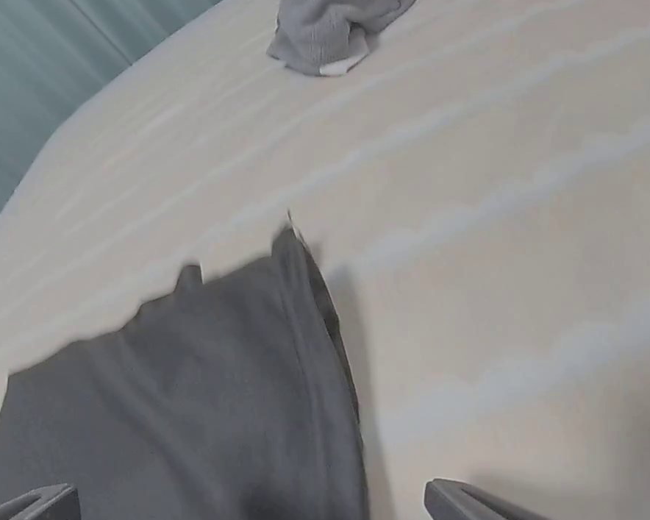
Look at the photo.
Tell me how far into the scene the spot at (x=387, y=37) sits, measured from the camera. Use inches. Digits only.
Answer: 12.6
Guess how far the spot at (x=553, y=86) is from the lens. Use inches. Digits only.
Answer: 7.8
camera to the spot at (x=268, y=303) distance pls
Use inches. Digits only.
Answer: 6.8
